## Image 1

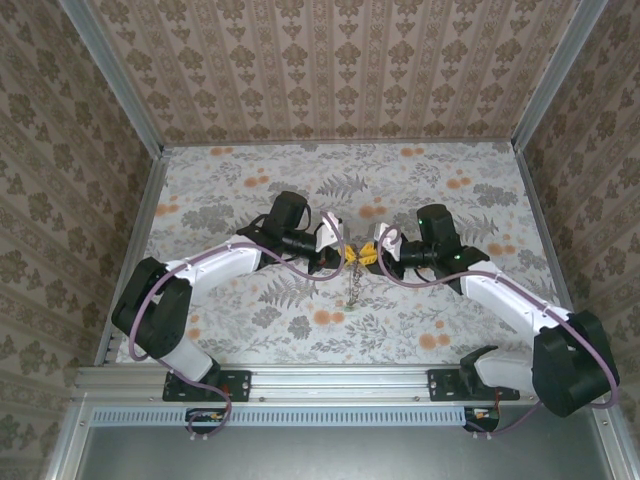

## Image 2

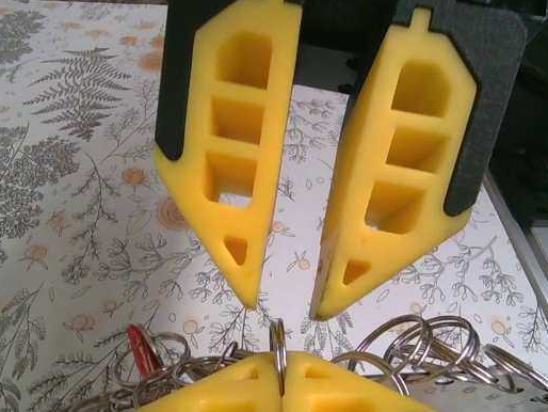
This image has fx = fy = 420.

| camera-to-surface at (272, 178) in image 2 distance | 8.4 cm |
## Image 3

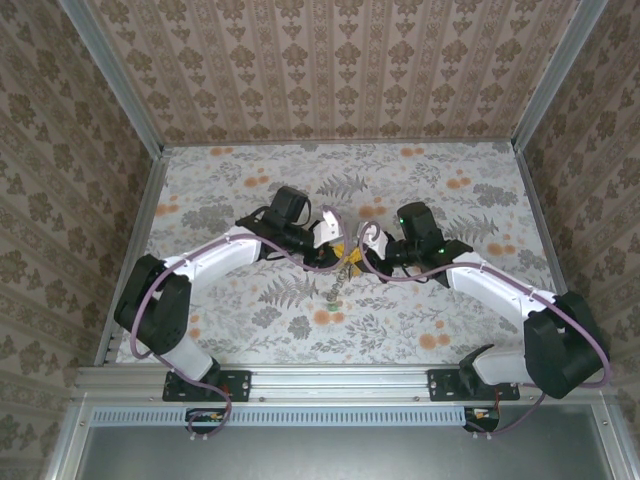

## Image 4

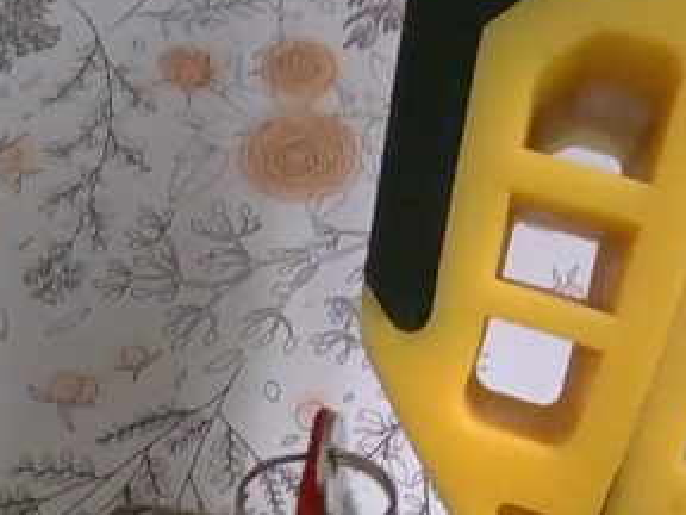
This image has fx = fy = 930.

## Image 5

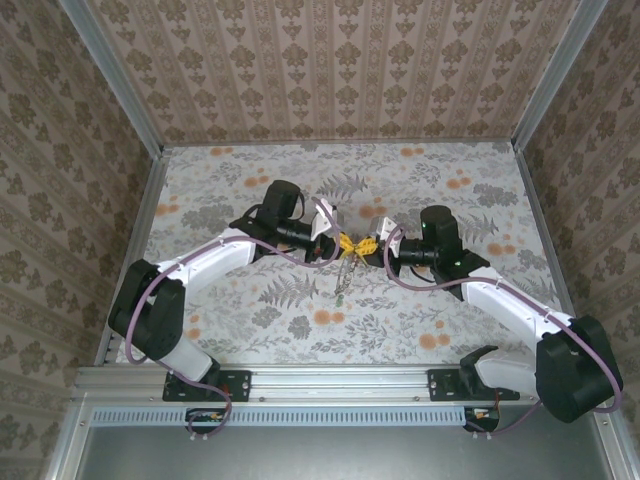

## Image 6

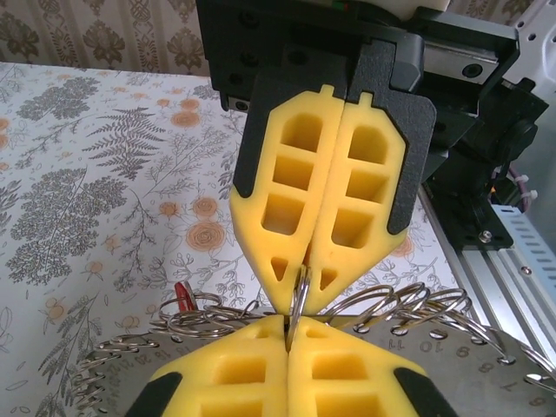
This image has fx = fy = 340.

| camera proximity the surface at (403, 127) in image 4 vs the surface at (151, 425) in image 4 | the surface at (403, 127) in image 4 |
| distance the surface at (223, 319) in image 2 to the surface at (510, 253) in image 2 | 22.1 cm |
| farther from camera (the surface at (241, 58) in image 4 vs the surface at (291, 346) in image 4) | the surface at (241, 58) in image 4 |
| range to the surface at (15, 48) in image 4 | 34.8 cm |
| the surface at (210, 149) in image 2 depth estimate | 8.4 cm |
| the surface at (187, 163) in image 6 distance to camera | 42.2 cm |
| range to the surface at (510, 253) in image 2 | 31.3 cm |
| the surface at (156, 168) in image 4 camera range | 31.6 cm |
